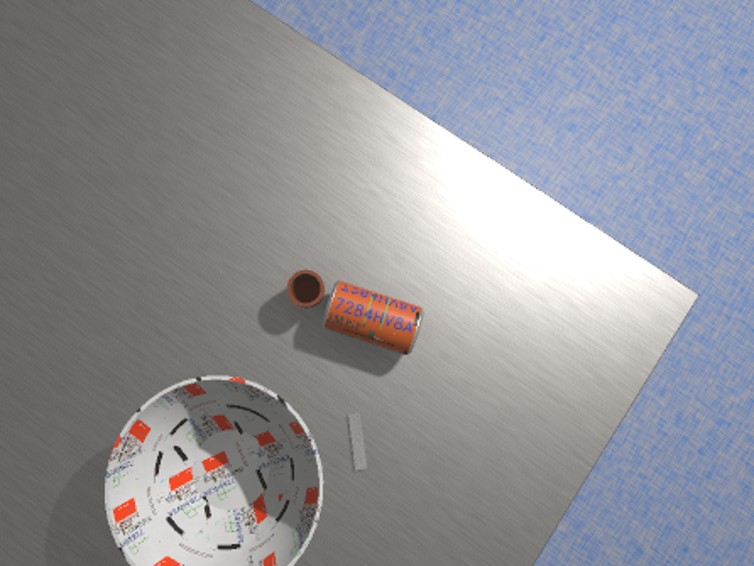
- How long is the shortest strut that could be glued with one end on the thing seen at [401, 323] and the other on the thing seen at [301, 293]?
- around 0.9 cm
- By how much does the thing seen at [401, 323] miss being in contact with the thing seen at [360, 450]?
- around 9.4 cm
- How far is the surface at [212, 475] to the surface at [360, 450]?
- around 19.9 cm
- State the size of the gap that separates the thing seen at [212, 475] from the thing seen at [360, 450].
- around 8.4 cm
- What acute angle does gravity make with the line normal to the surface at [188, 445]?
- around 50°
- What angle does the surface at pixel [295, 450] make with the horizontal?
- around 57°
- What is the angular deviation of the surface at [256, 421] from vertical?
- around 38°
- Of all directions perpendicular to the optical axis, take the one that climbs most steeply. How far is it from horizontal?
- around 7°
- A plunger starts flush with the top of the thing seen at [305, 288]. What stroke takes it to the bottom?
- around 5.2 cm
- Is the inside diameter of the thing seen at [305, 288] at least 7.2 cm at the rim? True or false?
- false
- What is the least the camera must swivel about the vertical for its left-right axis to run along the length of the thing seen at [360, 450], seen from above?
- around 83°
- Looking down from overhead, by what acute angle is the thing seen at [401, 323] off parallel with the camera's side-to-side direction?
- around 18°
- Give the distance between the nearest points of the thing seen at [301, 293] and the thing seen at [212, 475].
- around 11.9 cm
